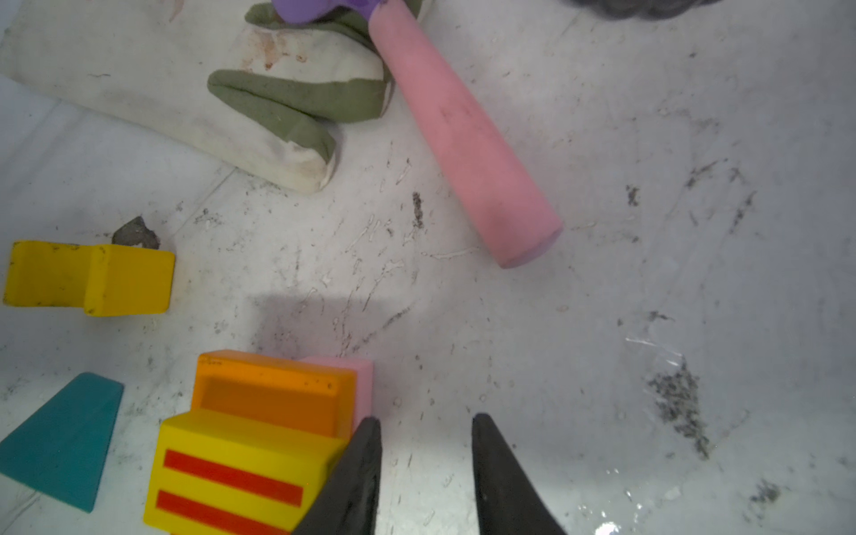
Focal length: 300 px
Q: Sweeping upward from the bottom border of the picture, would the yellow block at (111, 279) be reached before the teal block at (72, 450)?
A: no
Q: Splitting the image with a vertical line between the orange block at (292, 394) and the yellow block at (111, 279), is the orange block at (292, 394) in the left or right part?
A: right
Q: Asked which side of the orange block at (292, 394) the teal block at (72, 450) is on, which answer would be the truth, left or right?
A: left
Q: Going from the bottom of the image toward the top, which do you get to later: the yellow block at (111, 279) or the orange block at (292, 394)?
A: the yellow block
